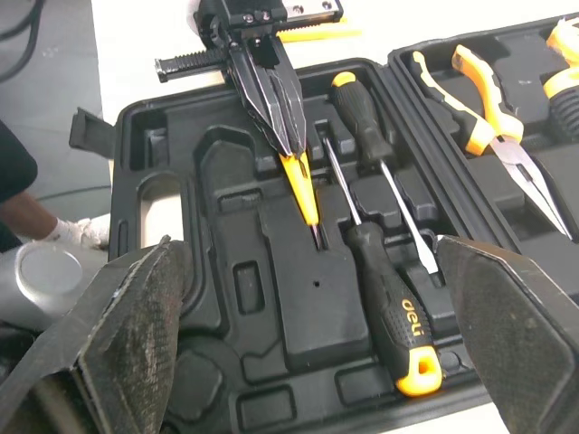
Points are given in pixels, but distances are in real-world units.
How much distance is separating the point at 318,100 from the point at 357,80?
3.1 cm

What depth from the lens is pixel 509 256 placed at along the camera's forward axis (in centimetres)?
7.5

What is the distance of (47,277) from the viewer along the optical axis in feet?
1.112

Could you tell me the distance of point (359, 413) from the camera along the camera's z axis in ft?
0.498

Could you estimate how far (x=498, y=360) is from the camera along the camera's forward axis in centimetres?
7.3

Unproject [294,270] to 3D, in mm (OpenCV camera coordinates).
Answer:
(3, 27, 188)

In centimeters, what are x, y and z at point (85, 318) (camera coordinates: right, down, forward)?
(-3.4, 1.6, 5.9)

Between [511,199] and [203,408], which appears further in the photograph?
[511,199]

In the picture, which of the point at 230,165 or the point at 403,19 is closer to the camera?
the point at 230,165

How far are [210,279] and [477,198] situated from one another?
0.152m

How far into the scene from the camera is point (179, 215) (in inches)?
8.86

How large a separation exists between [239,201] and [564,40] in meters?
0.257

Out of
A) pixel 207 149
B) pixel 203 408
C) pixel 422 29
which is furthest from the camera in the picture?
pixel 422 29

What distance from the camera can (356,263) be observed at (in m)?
0.189

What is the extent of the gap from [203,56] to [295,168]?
0.363 ft

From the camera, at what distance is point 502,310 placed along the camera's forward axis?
0.235 ft

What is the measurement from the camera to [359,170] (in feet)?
0.744

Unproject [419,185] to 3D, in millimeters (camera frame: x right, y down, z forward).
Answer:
(77, -20, 211)

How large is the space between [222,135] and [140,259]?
0.184 meters

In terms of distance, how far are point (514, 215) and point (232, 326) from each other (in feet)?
0.551

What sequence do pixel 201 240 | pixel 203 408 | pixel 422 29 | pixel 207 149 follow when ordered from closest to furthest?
pixel 203 408
pixel 201 240
pixel 207 149
pixel 422 29

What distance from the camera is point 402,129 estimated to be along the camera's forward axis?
0.228 meters

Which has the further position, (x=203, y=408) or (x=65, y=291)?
(x=65, y=291)
